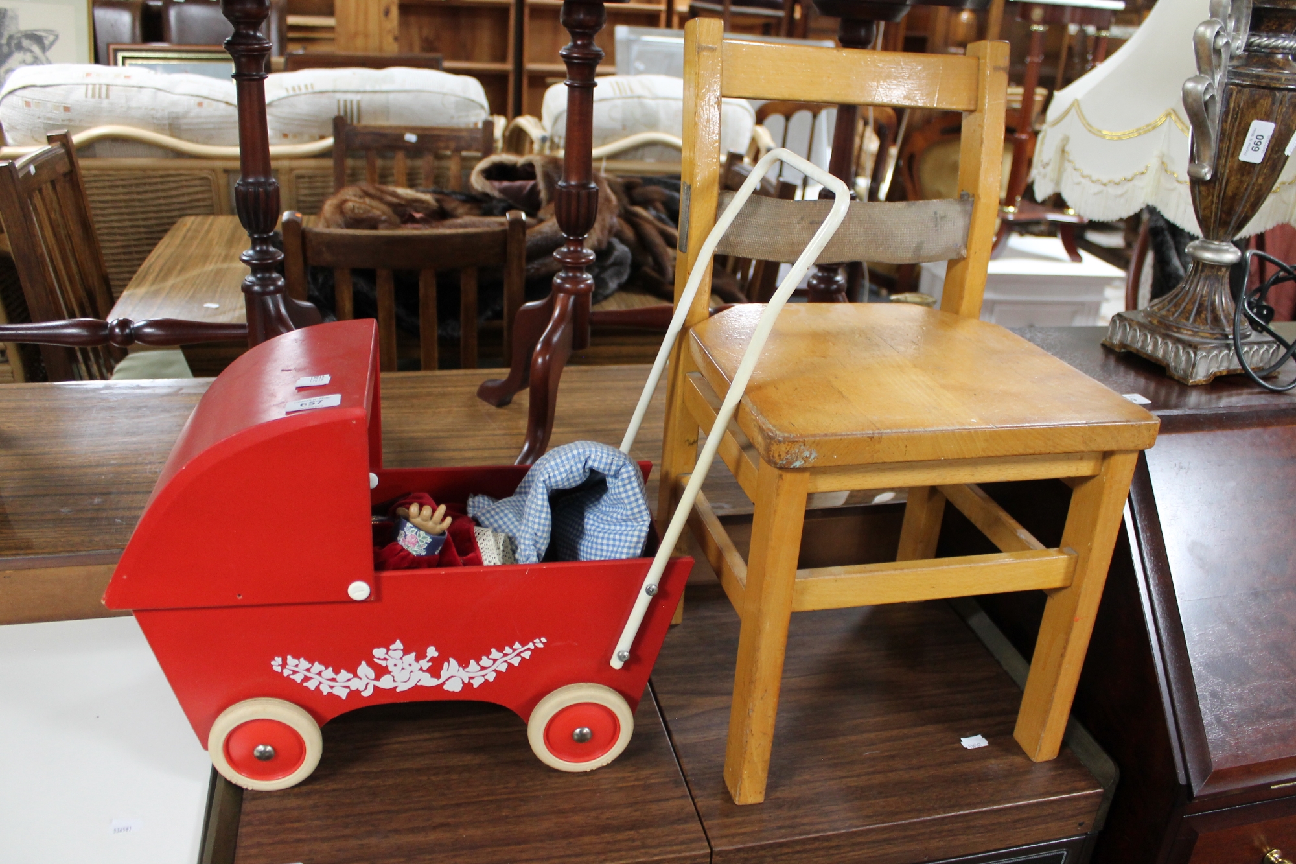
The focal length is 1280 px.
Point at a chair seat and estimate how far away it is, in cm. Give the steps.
Location: (907, 389)
Endpoints: (693, 358), (1156, 420)
Apparent size = sqrt((1156 - 693)**2 + (420 - 358)**2) = 467 px
Physical size ~ 37.0 cm
Depth = focal length * physical size / apparent size = 1280 * 37.0 / 467 = 101.4 cm
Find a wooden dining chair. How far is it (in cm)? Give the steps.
Location: (885, 395)
Endpoints: (807, 51), (1034, 758)
Apparent size = sqrt((1034 - 807)**2 + (758 - 51)**2) = 743 px
Physical size ~ 61.5 cm
Depth = focal length * physical size / apparent size = 1280 * 61.5 / 743 = 105.9 cm
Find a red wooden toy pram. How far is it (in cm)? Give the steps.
Location: (321, 595)
Endpoints: (109, 606), (694, 497)
Apparent size = sqrt((694 - 109)**2 + (606 - 497)**2) = 595 px
Physical size ~ 47.3 cm
Depth = focal length * physical size / apparent size = 1280 * 47.3 / 595 = 101.8 cm
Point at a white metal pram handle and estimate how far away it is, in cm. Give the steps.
Location: (741, 369)
Endpoints: (609, 660), (796, 155)
Apparent size = sqrt((796 - 609)**2 + (660 - 155)**2) = 539 px
Physical size ~ 41.5 cm
Depth = focal length * physical size / apparent size = 1280 * 41.5 / 539 = 98.6 cm
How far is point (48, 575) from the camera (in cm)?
122.5
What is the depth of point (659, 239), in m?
2.487
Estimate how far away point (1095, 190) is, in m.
1.669
